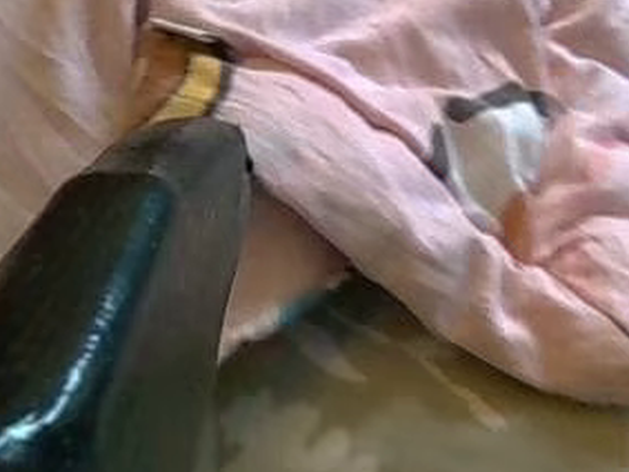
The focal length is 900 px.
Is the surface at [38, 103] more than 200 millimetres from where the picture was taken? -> yes
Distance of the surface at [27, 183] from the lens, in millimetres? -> 274 millimetres
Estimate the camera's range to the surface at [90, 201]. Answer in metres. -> 0.075 metres
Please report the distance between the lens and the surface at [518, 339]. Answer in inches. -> 10.7 inches
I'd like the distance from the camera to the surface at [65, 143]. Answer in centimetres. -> 27.4 centimetres
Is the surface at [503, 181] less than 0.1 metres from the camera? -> no
